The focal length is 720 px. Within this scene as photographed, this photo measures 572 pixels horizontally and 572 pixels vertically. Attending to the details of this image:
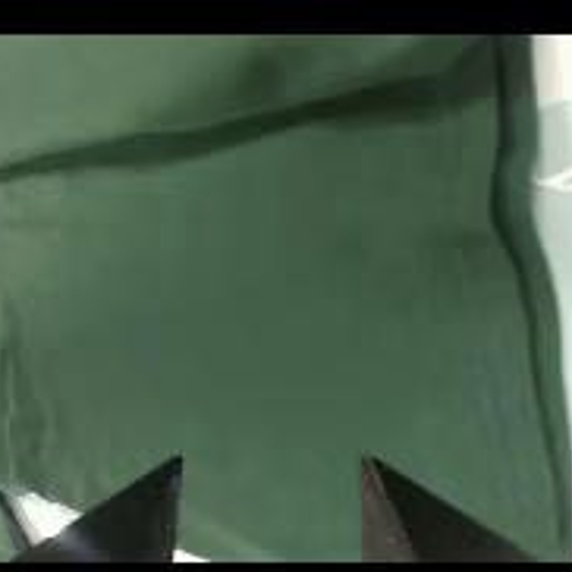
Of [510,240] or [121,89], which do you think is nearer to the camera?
[510,240]

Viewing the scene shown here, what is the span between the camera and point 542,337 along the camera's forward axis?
0.217 metres

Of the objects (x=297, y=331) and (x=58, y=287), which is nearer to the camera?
(x=297, y=331)

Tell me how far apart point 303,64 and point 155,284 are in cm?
12.9

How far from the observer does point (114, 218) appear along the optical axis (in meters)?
0.348

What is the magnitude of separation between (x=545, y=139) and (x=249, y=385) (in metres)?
0.156

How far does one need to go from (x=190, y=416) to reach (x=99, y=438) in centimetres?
8.8

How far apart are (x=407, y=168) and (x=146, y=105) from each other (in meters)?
0.134

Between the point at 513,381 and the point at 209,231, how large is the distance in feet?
0.462

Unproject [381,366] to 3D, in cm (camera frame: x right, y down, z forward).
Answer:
(3.4, 2.9, 25.8)

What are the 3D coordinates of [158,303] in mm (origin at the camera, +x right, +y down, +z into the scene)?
(-60, 8, 338)

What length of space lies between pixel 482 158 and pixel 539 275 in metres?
0.038

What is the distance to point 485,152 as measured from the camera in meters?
0.219

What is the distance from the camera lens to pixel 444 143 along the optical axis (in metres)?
0.227

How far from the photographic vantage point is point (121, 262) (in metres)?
0.351

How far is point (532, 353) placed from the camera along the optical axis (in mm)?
221

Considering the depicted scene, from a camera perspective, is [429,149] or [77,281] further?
[77,281]

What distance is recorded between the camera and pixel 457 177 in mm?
226

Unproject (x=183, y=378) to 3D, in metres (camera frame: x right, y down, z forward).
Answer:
(-0.048, 0.044, 0.336)

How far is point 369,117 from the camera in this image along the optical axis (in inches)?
9.57

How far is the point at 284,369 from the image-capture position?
29.1 centimetres
